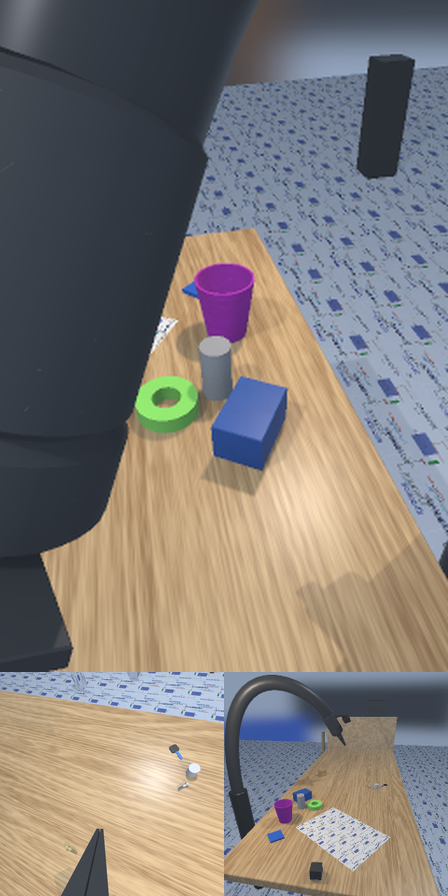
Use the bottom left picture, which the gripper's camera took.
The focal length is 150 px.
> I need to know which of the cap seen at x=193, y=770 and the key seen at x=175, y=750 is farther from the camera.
My answer is the key.
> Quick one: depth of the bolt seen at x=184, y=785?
It's about 33 centimetres away.
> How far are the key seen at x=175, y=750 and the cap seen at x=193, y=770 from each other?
Around 7 centimetres.
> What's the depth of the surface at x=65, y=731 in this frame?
Around 48 centimetres.
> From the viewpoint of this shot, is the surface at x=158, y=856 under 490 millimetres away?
yes
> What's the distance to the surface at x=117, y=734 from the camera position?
The surface at x=117, y=734 sits about 43 centimetres away.
